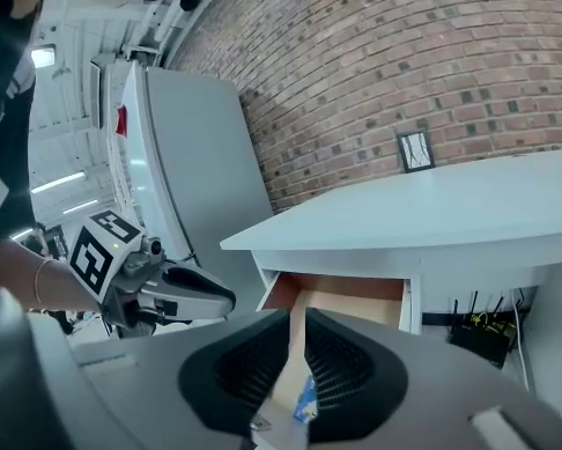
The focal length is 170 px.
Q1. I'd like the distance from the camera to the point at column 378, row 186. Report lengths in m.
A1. It's about 0.467m away.

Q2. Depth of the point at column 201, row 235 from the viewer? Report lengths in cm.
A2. Around 67.8cm.

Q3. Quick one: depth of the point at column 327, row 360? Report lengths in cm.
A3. Estimated at 8.4cm.

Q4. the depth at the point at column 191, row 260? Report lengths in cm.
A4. 63.9cm, roughly.

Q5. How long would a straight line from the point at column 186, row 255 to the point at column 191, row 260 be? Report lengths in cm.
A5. 2.9cm or so.

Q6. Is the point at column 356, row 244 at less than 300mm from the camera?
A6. Yes

